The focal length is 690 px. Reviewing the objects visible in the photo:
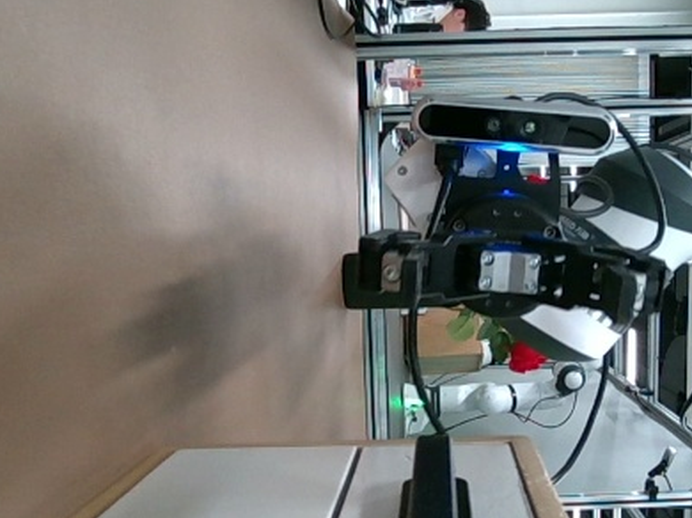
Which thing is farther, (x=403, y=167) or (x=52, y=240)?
(x=403, y=167)

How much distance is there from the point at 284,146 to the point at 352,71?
2.274 ft

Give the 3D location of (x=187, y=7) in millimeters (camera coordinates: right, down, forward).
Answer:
(-106, -169, 497)

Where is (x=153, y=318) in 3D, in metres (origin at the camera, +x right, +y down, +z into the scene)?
(-0.110, 0.035, 0.410)

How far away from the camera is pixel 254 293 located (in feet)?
2.06

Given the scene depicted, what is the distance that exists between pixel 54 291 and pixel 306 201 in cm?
59.4

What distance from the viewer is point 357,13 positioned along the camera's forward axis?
135.6 centimetres

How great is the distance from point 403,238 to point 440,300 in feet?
0.14

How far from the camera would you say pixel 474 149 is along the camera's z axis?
0.42 m

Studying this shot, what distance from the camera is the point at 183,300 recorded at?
0.46m

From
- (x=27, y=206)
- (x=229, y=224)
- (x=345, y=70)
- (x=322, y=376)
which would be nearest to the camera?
(x=27, y=206)

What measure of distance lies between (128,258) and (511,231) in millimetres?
216

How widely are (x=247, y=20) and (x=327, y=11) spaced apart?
49.5cm

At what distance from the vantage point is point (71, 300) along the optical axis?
1.058 ft

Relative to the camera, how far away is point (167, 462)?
369 millimetres

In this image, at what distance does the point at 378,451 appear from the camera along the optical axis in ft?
1.15

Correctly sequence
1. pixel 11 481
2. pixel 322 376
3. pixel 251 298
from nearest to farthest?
pixel 11 481
pixel 251 298
pixel 322 376

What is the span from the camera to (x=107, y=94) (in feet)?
1.22

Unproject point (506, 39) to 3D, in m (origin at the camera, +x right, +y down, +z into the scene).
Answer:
(0.327, -0.441, 1.403)

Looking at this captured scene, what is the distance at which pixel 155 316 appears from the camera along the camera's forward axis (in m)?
0.41

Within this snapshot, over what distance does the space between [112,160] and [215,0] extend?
23.9 cm

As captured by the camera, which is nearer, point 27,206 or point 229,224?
point 27,206

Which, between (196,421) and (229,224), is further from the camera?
(229,224)
